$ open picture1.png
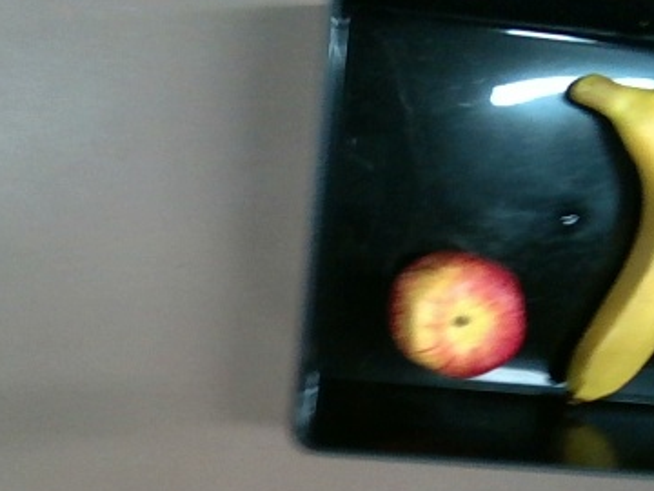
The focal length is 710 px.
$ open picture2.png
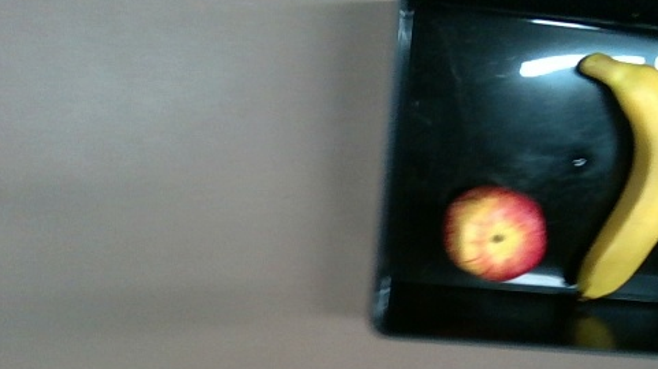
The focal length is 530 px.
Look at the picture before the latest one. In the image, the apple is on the right.
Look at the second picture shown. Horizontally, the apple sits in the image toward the right.
